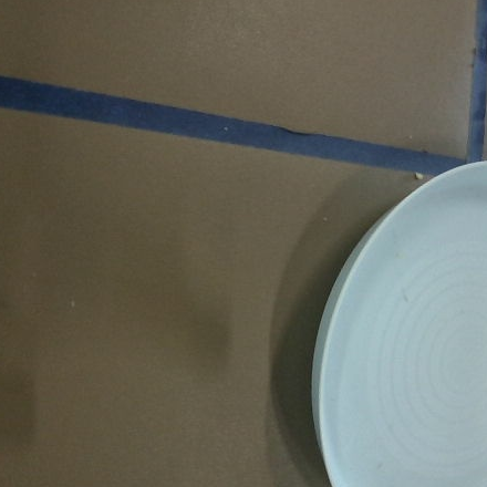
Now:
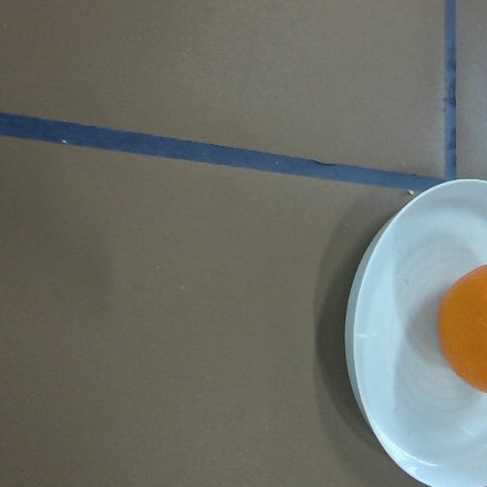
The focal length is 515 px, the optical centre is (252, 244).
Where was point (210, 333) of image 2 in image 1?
[114, 368]
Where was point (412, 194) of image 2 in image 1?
[420, 178]
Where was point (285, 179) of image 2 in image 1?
[236, 152]
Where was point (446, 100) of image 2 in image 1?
[476, 52]
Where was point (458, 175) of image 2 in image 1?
[486, 155]
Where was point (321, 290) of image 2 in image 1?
[283, 308]
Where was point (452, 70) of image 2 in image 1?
[486, 11]
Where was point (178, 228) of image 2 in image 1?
[68, 218]
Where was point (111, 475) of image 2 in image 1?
out of view
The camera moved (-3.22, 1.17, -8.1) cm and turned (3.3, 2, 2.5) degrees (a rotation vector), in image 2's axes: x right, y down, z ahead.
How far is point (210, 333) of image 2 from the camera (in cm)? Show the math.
In image 1: (114, 368)
Lens distortion: small
Corrected for the turn = (114, 368) rotated by (-3.3, -2, -2.5) degrees = (99, 408)
Parallax in x = 99 - 210 = -111 px
Pixels from centre = 99 - 252 = -153 px
Depth = (focal length * move right - pixels from centre * move ahead) / parallax = (515 * (-3.22) - (-153) * (-8.1)) / (-111) = (-1658.3 - 1239.3) / (-111) = -2897.6 / (-111) = 26.1 cm
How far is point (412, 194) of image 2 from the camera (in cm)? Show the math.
In image 1: (420, 178)
Lens distortion: small
Corrected for the turn = (420, 178) rotated by (-3.3, -2, -2.5) degrees = (397, 202)
Parallax in x = 397 - 412 = -15 px
Pixels from centre = 397 - 252 = 145 px
Depth = (focal length * move right - pixels from centre * move ahead) / parallax = (515 * (-3.22) - 145 * (-8.1)) / (-15) = (-1658.3 - (-1174.5)) / (-15) = -483.8 / (-15) = 32.3 cm
